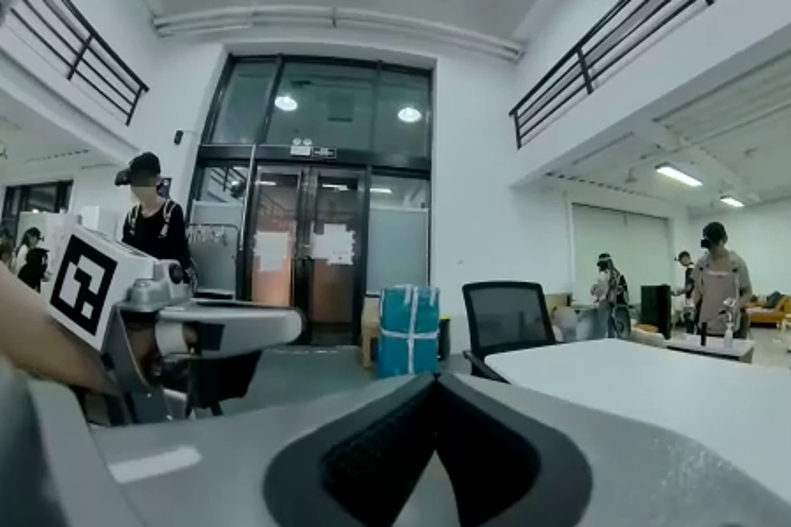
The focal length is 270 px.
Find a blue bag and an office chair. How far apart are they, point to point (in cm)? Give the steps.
Blue bag: at (409, 330), depth ≈ 240.0 cm
Office chair: at (506, 319), depth ≈ 132.9 cm
Difference across the image ≈ 71.9 cm
Depth difference = 240.0 - 132.9 = 107.1 cm
Straight-line distance = sqrt(difference across the image^2 + depth difference^2) = sqrt(71.9^2 + 107.1^2) = 129.0 cm
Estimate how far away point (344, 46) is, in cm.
350.7
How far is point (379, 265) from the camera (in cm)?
366.2
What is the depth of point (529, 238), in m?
3.826
